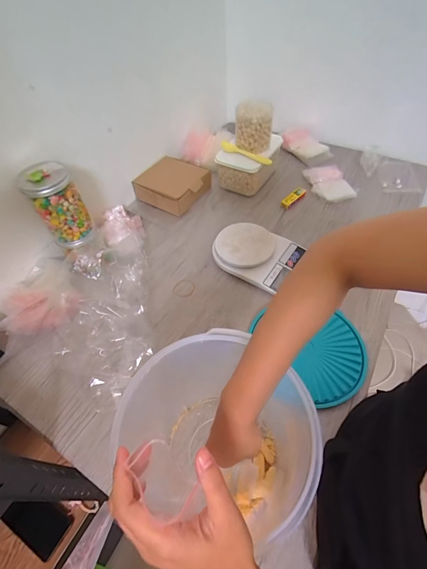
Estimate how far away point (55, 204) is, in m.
0.538
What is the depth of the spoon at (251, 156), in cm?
77.0
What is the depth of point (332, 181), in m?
0.802
